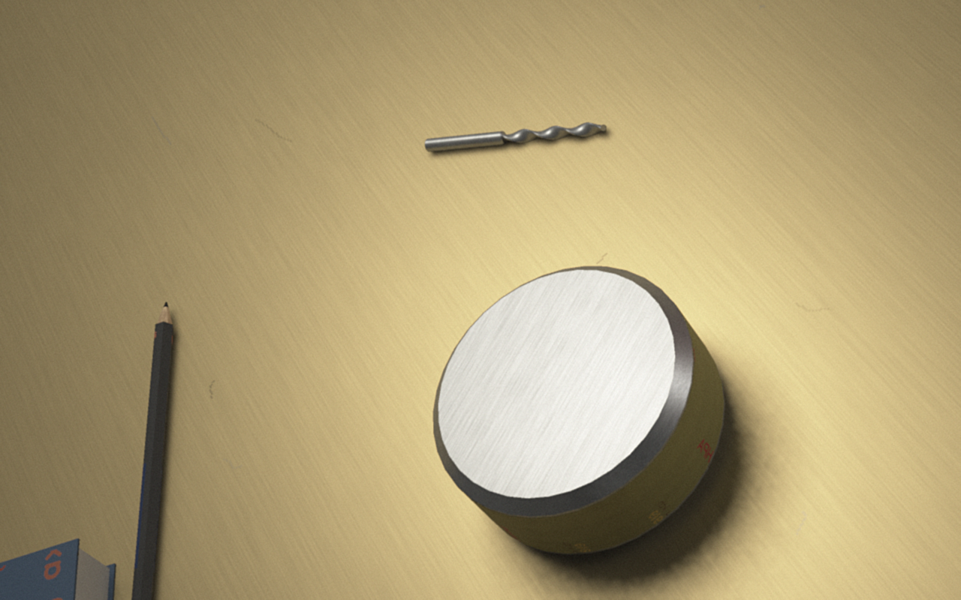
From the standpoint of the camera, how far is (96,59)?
795mm

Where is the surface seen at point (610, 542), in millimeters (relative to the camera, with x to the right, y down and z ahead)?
(38, 71, 543)

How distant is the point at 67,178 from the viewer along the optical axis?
0.761m

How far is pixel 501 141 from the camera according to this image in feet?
2.149

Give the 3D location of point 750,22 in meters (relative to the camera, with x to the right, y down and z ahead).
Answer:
(0.093, -0.096, 0.636)

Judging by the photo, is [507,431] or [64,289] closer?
[507,431]

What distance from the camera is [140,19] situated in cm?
79.5

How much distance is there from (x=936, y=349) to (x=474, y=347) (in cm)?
13.8

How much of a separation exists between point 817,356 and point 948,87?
0.101 meters

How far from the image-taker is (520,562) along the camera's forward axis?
0.563m

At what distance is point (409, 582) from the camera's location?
22.74 inches

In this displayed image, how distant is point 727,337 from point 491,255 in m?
0.099

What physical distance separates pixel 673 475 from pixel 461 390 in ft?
0.236

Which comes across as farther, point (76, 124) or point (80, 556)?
point (76, 124)

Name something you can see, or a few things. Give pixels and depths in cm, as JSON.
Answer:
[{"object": "can", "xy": [579, 410], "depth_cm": 53.9}]

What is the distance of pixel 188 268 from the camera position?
27.53 inches

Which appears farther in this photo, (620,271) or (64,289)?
(64,289)

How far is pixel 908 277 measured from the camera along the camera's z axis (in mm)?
553
